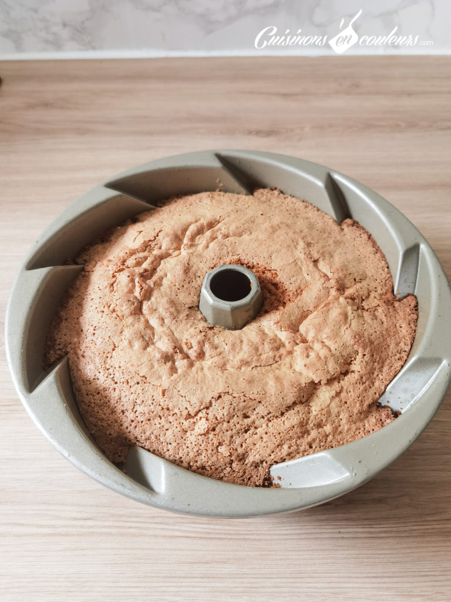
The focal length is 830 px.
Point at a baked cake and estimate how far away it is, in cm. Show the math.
Location: (220, 367)
Opposite edges: (49, 346), (416, 325)
Apparent size = √((416 − 49)² + (346 − 325)²) = 368 px
Real size ≈ 21.3 cm
Depth = focal length × real size ÷ apparent size = 830 × 21.3 ÷ 368 = 48.0 cm
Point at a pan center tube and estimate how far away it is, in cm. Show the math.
Location: (230, 297)
Opposite edges: (218, 325), (243, 266)
Apparent size = √((243 − 218)² + (325 − 266)²) = 64 px
Real size ≈ 3.8 cm
Depth = focal length × real size ÷ apparent size = 830 × 3.8 ÷ 64 = 49.3 cm
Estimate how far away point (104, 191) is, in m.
0.528
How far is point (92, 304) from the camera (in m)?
0.500
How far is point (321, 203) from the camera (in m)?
0.545
